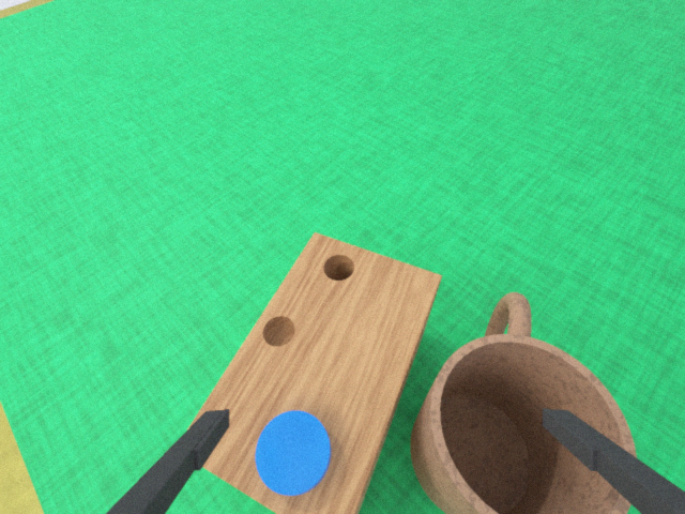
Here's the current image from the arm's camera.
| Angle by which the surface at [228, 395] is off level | 0 degrees |
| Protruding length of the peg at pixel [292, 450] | 0.7 cm |
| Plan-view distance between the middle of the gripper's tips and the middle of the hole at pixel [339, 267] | 8.4 cm |
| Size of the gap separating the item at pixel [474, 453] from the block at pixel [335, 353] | 1.2 cm |
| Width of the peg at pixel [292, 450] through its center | 2.9 cm |
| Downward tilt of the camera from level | 55 degrees |
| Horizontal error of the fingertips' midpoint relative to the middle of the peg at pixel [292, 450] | 3.5 cm |
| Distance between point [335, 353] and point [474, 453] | 10.7 cm |
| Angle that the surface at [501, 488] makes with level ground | 0 degrees |
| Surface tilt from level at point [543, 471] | 89 degrees |
